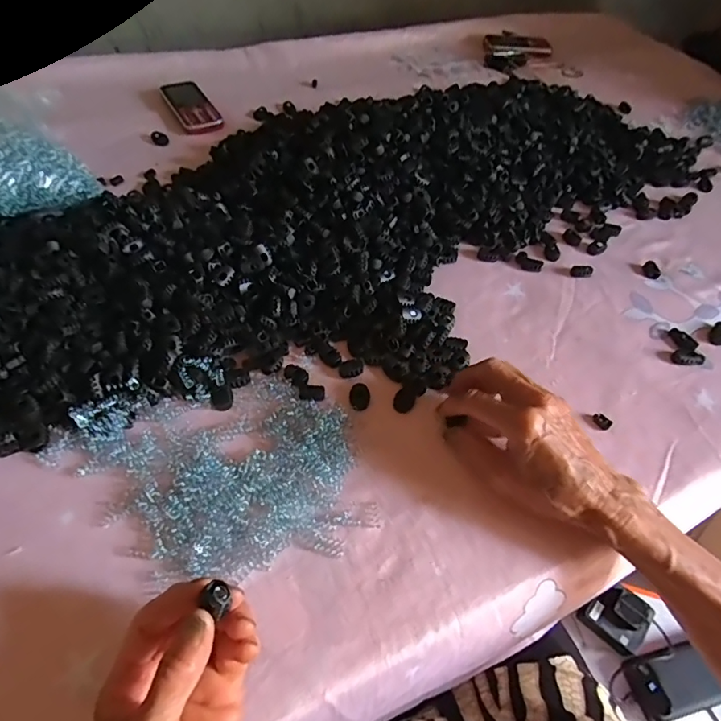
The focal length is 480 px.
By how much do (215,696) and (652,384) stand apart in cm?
42.3

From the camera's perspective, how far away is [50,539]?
0.327 metres

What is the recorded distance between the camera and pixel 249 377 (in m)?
0.416

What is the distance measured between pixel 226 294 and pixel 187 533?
0.212 m

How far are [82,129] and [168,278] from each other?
0.339m

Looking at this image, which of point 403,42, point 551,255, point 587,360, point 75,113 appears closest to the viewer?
point 587,360

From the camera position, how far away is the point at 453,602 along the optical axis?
0.318 metres

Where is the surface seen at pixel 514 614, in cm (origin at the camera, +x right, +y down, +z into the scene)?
(10.6, 17.5, 33.0)

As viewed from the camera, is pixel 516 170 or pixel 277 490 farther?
pixel 516 170

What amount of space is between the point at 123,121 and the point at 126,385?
17.97 inches

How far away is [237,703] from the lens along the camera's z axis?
0.859ft

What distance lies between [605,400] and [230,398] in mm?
327

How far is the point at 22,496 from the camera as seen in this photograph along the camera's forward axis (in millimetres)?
344

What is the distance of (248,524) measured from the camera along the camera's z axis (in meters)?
0.335

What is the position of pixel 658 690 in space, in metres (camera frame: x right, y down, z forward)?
(0.380, 0.421, 0.607)

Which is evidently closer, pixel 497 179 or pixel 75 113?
pixel 497 179

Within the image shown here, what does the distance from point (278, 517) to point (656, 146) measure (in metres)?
0.717

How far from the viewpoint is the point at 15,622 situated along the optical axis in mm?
294

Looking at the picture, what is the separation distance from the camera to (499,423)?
0.341 metres

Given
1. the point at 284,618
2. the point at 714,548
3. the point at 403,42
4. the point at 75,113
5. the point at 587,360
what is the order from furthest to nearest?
the point at 403,42
the point at 714,548
the point at 75,113
the point at 587,360
the point at 284,618

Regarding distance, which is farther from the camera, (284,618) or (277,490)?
(277,490)

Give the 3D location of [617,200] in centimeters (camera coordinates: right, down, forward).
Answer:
(32.4, -20.1, 60.7)

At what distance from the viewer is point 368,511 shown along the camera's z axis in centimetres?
35.2
